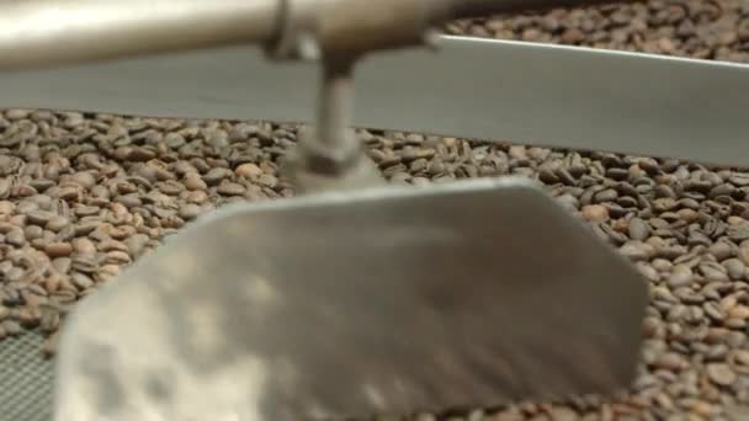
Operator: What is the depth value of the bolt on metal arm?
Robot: 64.2 centimetres
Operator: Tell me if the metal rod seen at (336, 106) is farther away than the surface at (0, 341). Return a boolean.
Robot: false
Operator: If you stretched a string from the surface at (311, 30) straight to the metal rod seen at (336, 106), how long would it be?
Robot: 3.8 centimetres
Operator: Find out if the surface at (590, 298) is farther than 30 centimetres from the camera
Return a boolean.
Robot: true
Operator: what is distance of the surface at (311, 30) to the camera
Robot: 61.1 centimetres
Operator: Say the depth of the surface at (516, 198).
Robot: 65.0 centimetres
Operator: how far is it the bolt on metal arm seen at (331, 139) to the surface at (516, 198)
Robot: 7.1 centimetres
